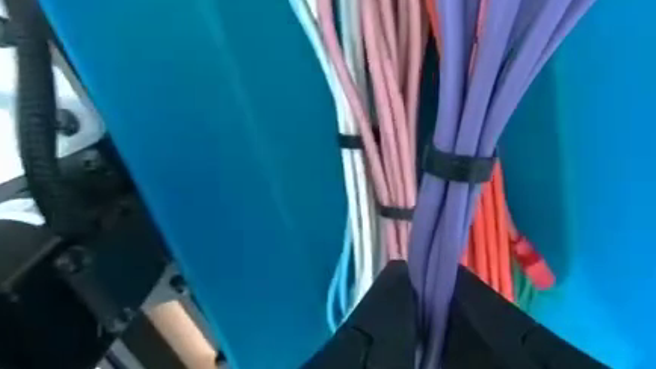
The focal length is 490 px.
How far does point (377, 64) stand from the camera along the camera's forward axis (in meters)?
0.125

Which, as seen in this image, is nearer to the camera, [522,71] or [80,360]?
[522,71]

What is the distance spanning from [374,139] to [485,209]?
39 mm

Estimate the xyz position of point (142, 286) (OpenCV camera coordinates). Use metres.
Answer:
(-0.053, 0.029, 0.145)

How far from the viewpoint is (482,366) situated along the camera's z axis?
0.217ft

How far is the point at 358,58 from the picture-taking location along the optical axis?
0.432ft

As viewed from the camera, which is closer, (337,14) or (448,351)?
(448,351)

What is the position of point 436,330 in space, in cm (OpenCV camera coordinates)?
(2.0, 2.7, 8.7)

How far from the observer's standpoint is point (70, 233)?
0.438ft

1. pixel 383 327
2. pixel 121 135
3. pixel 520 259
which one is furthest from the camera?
pixel 520 259

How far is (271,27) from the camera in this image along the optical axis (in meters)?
0.148

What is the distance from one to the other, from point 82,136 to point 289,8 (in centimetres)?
7.9

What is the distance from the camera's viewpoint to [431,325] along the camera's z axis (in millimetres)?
88

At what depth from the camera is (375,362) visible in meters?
0.062

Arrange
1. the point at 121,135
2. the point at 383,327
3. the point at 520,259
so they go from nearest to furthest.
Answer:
the point at 383,327
the point at 121,135
the point at 520,259

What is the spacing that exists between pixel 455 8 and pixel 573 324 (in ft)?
0.493

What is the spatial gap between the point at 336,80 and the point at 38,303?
0.313 ft

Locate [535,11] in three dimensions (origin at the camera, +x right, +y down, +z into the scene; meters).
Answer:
(0.032, -0.027, 0.072)

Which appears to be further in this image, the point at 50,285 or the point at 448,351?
the point at 50,285

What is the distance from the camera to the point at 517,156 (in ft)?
0.550

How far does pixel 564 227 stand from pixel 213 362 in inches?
6.14

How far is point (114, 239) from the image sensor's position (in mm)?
139

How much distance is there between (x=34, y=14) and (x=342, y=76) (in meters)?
0.078
